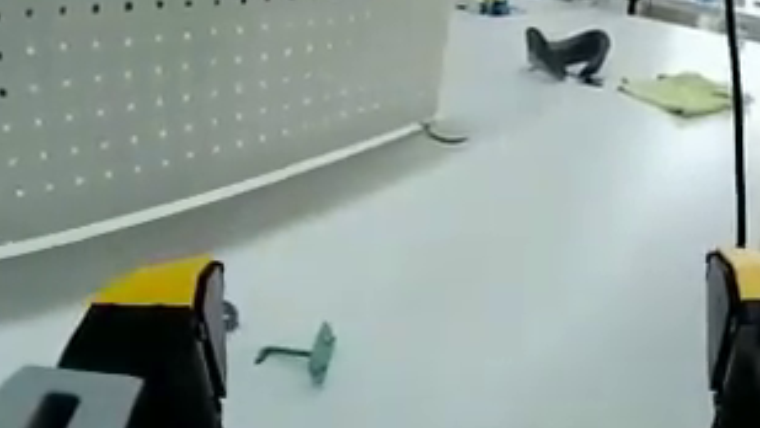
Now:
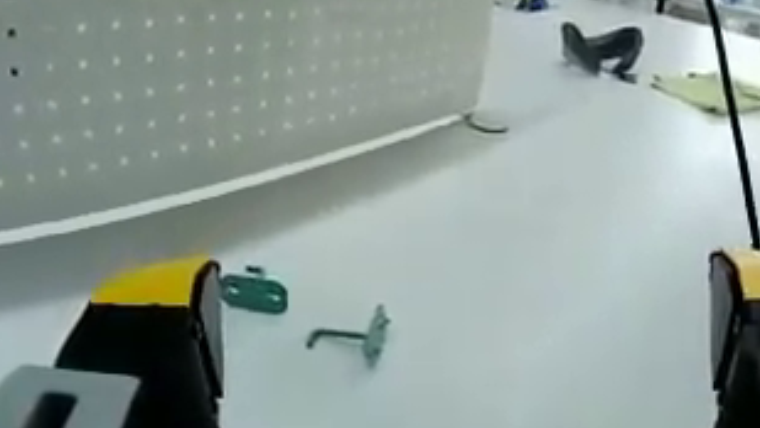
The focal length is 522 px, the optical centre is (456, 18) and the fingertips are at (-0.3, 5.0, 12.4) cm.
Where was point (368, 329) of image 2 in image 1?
[313, 346]
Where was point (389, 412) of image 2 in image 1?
[345, 427]
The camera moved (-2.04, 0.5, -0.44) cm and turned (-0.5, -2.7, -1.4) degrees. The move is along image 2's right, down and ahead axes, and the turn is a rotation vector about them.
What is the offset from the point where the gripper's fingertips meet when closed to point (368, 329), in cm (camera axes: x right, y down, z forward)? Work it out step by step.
Same point in image 1: (313, 346)
Lens distortion: too large to triangulate
Depth by eye ≈ 25.7 cm
Right of the camera ≈ -5.0 cm
Down from the camera ≈ 17.7 cm
Offset = (right, down, depth) - fingertips = (-5.0, 17.7, 25.7) - (-0.3, 5.0, 12.4) = (-4.7, 12.7, 13.3) cm
Between the fingers? no
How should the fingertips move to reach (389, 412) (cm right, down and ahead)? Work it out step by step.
Same point in image 1: (345, 427)
Lens distortion: too large to triangulate
Depth by eye ≈ 21.6 cm
Right of the camera ≈ -3.5 cm
Down from the camera ≈ 20.7 cm
Offset = (right, down, depth) - fingertips = (-3.5, 20.7, 21.6) - (-0.3, 5.0, 12.4) = (-3.2, 15.7, 9.2) cm
Between the fingers? no
